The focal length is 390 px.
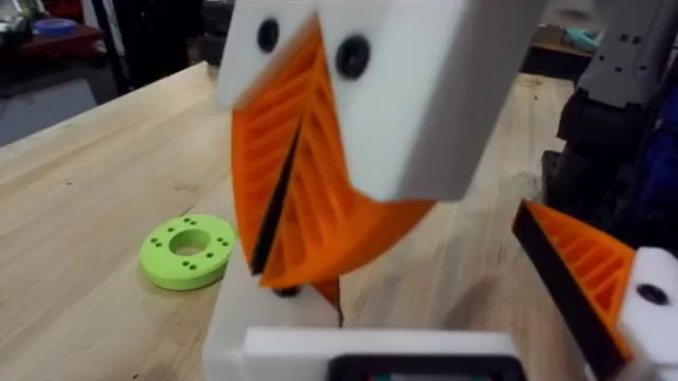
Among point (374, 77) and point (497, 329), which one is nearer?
point (374, 77)

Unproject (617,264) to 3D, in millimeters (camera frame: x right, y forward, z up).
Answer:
(108, 148, -27)

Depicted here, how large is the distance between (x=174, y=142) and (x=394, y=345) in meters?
0.547

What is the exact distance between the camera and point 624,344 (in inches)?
5.01

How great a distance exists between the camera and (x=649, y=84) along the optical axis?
350mm

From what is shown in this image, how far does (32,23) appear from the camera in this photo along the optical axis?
130.3 cm

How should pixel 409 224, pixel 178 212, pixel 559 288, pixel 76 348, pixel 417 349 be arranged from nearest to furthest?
pixel 417 349 < pixel 409 224 < pixel 559 288 < pixel 76 348 < pixel 178 212

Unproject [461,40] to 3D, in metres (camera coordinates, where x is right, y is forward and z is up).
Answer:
(0.027, 0.083, 0.033)

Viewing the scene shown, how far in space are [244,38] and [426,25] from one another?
0.273 ft

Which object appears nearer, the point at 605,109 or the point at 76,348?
the point at 76,348

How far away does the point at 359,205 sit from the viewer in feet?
0.358

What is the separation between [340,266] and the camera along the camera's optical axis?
0.120 metres

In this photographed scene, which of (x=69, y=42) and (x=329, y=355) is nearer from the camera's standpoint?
(x=329, y=355)

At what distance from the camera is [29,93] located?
128.6 cm

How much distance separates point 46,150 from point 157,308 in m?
0.352

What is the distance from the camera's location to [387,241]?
116 mm

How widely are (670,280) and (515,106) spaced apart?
63.1 centimetres

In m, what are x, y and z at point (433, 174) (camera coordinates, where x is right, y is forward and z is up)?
(0.025, 0.097, 0.005)

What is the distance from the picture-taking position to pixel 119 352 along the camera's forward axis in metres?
0.297

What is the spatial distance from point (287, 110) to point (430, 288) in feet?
0.902

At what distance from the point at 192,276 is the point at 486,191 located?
1.204 ft

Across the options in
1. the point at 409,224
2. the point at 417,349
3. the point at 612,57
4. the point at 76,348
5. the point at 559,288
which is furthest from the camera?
the point at 612,57

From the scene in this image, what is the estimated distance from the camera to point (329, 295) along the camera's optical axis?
0.155 meters
